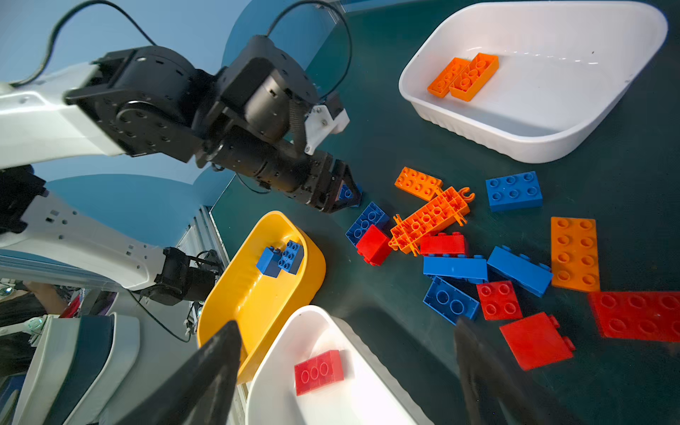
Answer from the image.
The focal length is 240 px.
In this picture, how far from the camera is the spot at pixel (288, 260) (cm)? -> 41.8 centimetres
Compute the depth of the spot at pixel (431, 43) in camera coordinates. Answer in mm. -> 372 millimetres
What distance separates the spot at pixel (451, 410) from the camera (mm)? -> 235 millimetres
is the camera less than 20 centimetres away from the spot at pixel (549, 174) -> Nope
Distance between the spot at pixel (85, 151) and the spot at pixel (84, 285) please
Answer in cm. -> 67.3 centimetres
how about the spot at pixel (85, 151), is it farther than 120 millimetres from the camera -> Yep
